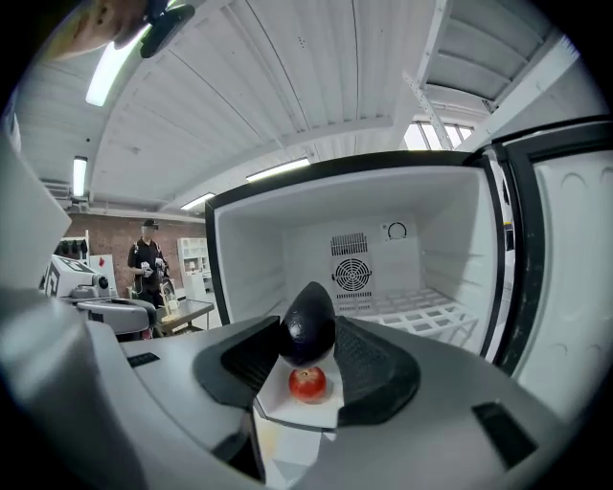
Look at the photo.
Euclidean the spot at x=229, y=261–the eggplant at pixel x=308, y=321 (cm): 15.9
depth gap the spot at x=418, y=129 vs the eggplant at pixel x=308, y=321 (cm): 277.6
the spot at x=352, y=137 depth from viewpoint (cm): 208.9
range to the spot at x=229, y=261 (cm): 20.0
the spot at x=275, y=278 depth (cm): 32.5
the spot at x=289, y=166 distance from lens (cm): 220.7
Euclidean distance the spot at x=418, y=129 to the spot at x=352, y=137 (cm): 292.4
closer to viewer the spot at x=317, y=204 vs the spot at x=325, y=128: spot at x=317, y=204
